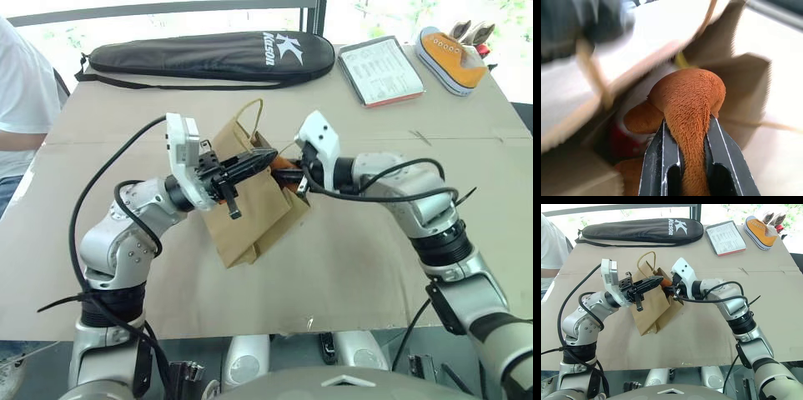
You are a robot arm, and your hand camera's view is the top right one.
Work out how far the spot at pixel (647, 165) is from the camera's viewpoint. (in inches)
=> 2.4 inches
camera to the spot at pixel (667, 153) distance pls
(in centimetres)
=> 6.1 centimetres
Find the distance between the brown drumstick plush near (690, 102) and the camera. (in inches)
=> 2.9 inches
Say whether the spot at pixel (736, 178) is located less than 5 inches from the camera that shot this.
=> yes
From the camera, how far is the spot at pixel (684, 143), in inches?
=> 2.5 inches
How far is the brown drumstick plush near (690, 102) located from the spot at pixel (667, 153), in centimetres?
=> 2.5 centimetres
